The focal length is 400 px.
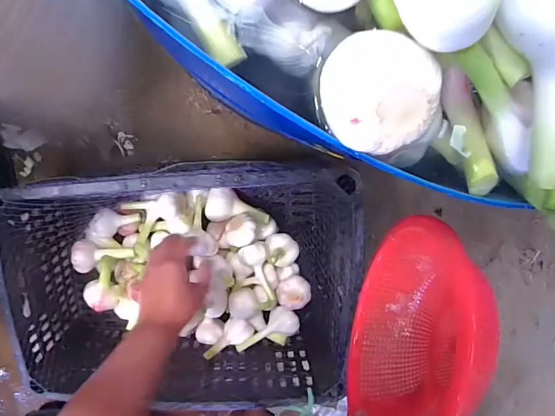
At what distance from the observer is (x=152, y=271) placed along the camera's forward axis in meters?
0.438

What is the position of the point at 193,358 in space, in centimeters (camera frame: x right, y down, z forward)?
(-11.7, 22.6, 56.5)

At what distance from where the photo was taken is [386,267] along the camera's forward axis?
413mm

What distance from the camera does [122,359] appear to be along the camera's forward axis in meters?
0.351

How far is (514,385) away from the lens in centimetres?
86.5

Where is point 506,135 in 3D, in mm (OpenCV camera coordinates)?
(125, -35, 187)

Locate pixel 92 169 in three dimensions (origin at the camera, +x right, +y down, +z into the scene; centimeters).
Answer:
(-30.8, -6.4, 62.3)

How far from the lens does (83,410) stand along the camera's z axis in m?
0.280

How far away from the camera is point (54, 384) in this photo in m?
0.451

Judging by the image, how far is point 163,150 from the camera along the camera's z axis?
25.18 inches

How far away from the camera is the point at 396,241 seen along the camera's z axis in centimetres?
37.5

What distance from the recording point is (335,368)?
0.509 meters
